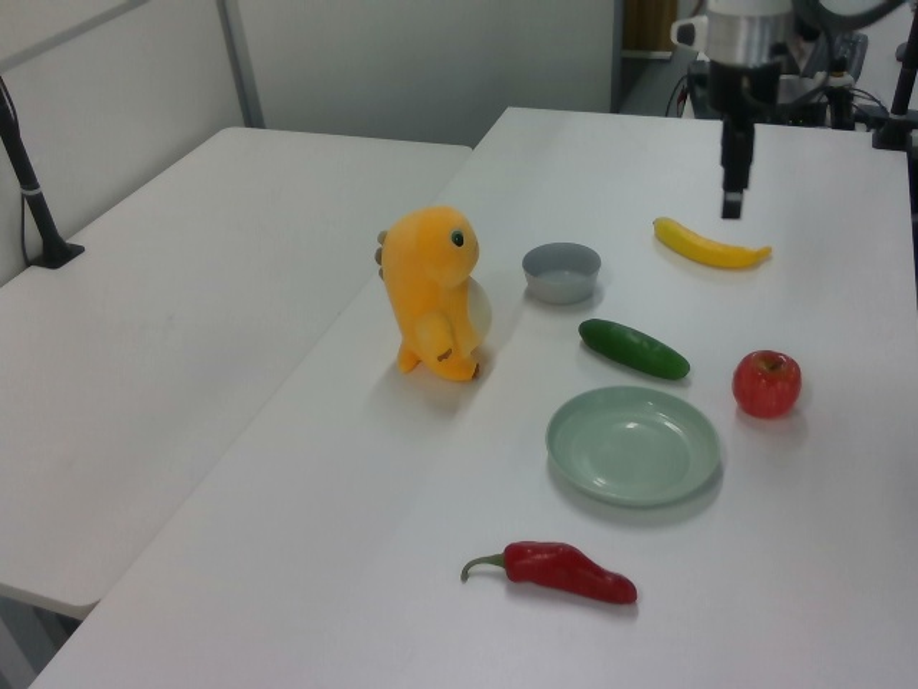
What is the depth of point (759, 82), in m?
0.916
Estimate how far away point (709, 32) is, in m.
0.914
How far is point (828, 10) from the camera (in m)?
0.774
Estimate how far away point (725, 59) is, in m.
0.908
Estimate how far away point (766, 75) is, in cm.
91.3
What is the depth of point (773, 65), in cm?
93.4
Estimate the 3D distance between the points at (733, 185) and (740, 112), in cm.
7.7
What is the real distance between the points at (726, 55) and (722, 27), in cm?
2.8
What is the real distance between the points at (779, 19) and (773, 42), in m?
0.022
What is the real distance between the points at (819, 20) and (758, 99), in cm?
13.8
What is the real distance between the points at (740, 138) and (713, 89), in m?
0.065
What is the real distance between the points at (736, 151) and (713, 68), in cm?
9.7
